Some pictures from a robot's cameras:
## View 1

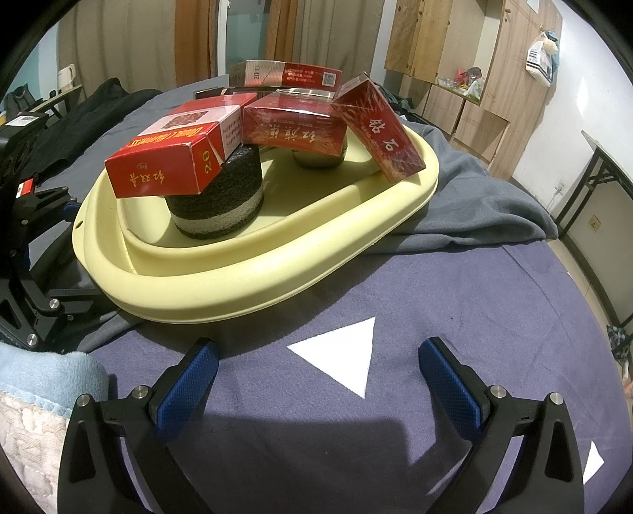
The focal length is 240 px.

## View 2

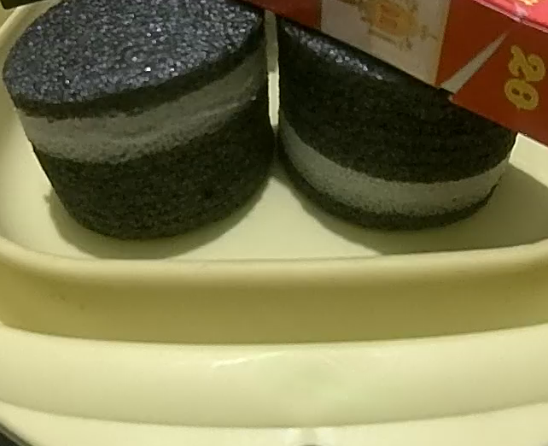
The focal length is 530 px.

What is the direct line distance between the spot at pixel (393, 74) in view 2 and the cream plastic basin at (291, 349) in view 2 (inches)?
Approximately 2.6 in.
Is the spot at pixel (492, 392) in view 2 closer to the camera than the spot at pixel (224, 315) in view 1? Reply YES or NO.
YES.
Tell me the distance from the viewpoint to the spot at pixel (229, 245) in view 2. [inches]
Approximately 5.5 in.
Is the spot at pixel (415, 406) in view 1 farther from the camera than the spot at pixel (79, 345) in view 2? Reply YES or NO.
YES.
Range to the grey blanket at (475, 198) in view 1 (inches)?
Approximately 7.5 in.
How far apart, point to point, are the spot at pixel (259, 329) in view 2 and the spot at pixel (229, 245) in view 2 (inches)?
Approximately 1.9 in.
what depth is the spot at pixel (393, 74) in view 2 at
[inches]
Approximately 4.2 in.
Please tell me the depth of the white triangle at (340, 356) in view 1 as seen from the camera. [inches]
Approximately 4.8 in.
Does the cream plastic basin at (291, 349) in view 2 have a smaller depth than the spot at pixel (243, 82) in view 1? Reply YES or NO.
YES.
